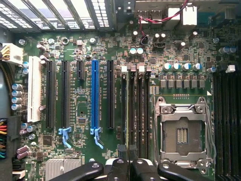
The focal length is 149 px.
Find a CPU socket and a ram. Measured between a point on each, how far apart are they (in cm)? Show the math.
CPU socket: at (182, 132), depth ≈ 19.8 cm
Ram: at (127, 113), depth ≈ 19.8 cm
Offset in the image plane ≈ 7.9 cm
Depth offset = 19.8 - 19.8 = 0.0 cm
Straight-line distance = sqrt(offset in the image plane^2 + depth offset^2) = sqrt(7.9^2 + 0.0^2) = 7.9 cm
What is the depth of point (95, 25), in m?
0.191
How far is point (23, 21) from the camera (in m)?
0.183
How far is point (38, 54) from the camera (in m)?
0.209
